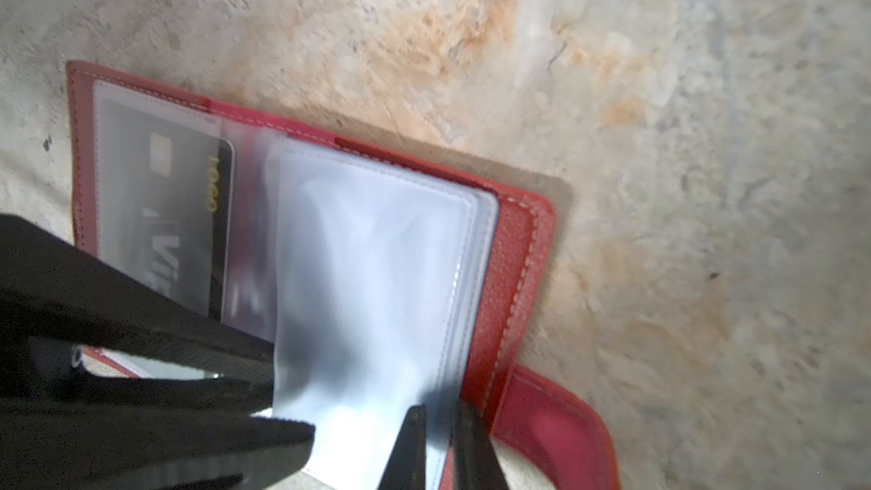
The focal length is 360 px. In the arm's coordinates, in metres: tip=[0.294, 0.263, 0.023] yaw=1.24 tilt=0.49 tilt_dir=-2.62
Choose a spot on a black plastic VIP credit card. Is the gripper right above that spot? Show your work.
Black plastic VIP credit card: at (150, 225)
Going straight down, the gripper lands at: (440, 417)
Offset right in the image ≈ -0.106 m
Offset up in the image ≈ 0.043 m
Image right, in the arm's axes = (cos(yaw), sin(yaw)) = (cos(1.24), sin(1.24)) = (0.325, 0.946)
Image up, in the arm's axes = (-sin(yaw), cos(yaw)) = (-0.946, 0.325)
Move = offset right × image right + offset up × image up = -0.106 × (0.325, 0.946) + 0.043 × (-0.946, 0.325) = (-0.075, -0.086) m
Goal = tip + move = (0.294, 0.263) + (-0.075, -0.086) = (0.219, 0.177) m
Length of the move = √((-0.075)² + (-0.086)²) = 0.114 m
Lined up (within 0.02 m)? 0.114 ≥ 0.02, so no
